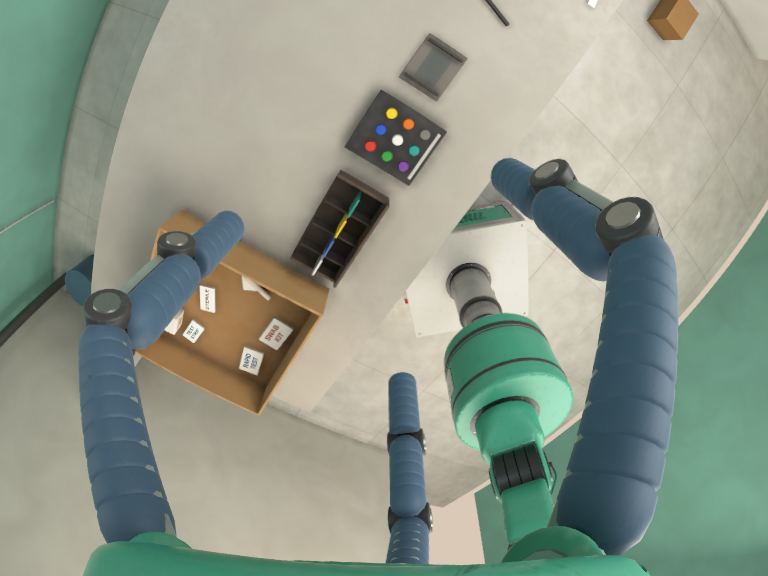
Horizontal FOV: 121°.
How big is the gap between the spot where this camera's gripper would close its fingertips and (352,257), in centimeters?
73.0

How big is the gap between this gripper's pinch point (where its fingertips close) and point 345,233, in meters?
0.767

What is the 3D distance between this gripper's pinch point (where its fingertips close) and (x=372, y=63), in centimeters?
73.8

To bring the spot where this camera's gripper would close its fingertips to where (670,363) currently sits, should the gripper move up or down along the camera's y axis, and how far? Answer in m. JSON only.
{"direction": "down", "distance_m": 0.020}

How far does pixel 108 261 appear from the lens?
3.167ft

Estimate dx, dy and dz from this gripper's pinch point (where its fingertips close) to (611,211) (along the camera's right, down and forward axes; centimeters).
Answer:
(5.3, -0.9, -9.7)

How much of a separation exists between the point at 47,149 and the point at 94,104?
0.369 metres

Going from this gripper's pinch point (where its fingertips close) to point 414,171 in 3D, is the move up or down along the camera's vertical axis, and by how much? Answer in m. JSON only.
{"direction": "up", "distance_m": 0.265}

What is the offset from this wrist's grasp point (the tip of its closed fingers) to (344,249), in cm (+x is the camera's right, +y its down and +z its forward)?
(-10.1, -9.3, 78.0)

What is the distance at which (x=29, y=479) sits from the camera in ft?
3.322

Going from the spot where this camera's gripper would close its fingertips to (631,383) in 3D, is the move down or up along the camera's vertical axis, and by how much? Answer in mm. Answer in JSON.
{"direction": "down", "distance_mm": 22}

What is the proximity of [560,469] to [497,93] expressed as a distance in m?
2.806

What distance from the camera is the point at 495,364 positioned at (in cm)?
87.2

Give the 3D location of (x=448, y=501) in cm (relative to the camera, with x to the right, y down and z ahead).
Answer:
(65.0, 215.0, 320.2)

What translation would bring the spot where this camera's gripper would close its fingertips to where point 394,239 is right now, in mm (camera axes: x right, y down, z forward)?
(30, -118, 774)

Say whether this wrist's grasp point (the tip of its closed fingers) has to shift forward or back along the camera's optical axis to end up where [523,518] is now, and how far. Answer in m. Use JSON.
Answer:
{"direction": "forward", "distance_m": 0.407}

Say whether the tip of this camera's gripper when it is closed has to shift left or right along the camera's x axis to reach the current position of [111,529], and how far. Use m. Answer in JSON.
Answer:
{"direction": "left", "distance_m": 0.045}

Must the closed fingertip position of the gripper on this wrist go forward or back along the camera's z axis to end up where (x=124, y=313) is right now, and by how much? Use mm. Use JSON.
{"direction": "back", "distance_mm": 88}

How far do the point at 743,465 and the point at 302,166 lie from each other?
2641mm

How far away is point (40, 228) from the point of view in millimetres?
1509
